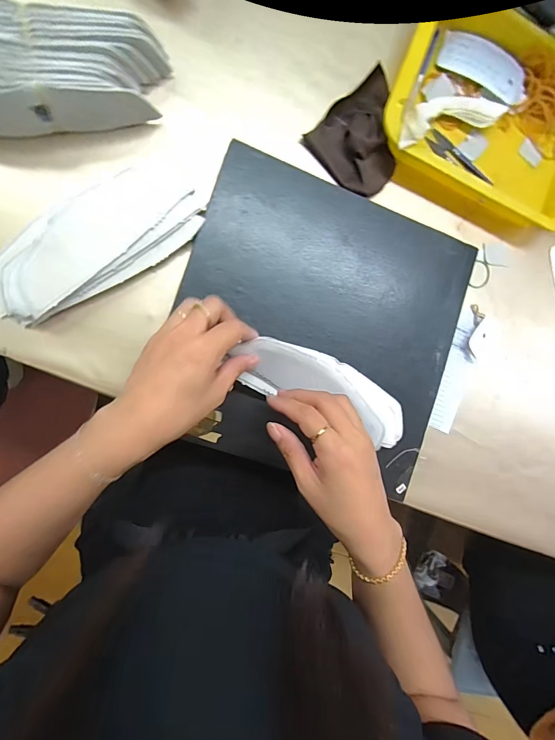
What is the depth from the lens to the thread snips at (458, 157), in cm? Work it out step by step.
Edge pixels: (429, 131), (491, 185)
Physical size across the line of sight ≈ 9.7 cm
Apparent size = sqrt((491 - 429)^2 + (185 - 131)^2) = 82 px
Focal length ≈ 360 px
Distance = focal length * physical size / apparent size = 360 * 9.7 / 82 = 42.6 cm
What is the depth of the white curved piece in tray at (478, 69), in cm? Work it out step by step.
Edge pixels: (442, 42), (525, 88)
Physical size across the line of sight ≈ 11.0 cm
Apparent size = sqrt((525 - 442)^2 + (88 - 42)^2) = 95 px
Distance = focal length * physical size / apparent size = 360 * 11.0 / 95 = 41.7 cm
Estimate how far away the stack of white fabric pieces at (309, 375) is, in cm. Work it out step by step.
Edge pixels: (234, 347), (403, 430)
Physical size across the line of sight ≈ 19.0 cm
Apparent size = sqrt((403 - 234)^2 + (430 - 347)^2) = 188 px
Distance = focal length * physical size / apparent size = 360 * 19.0 / 188 = 36.4 cm
